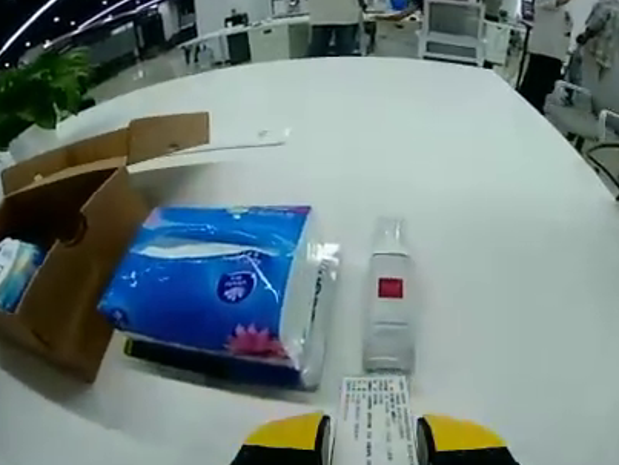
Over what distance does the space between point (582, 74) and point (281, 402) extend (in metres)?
2.824

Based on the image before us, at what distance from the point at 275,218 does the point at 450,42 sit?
2547mm

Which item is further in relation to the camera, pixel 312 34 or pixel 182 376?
pixel 312 34

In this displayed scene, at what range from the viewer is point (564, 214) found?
26.6 cm

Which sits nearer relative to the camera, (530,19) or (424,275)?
(424,275)

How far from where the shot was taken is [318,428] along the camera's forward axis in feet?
0.283

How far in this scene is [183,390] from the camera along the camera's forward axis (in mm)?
184

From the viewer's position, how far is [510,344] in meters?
0.175

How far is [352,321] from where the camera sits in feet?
0.686

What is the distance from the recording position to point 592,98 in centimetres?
160.5

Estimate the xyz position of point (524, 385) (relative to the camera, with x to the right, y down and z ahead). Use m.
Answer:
(0.131, 0.094, 0.151)

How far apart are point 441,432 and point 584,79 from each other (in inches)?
110.41

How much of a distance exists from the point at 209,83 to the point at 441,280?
2.710ft

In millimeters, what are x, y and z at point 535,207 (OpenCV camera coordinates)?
(230, -32, 276)

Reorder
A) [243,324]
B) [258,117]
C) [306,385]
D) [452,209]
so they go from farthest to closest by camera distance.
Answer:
[258,117] > [452,209] > [306,385] > [243,324]

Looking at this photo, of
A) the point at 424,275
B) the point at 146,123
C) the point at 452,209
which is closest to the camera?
the point at 424,275

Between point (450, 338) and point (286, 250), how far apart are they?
0.391ft

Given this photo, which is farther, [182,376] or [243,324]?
[182,376]

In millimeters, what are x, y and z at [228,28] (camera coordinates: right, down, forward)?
(-1093, -2507, 3321)

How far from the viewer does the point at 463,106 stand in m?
0.497

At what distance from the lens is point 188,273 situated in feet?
0.573

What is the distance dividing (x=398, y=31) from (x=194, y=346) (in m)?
3.015

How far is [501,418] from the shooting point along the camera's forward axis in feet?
0.460
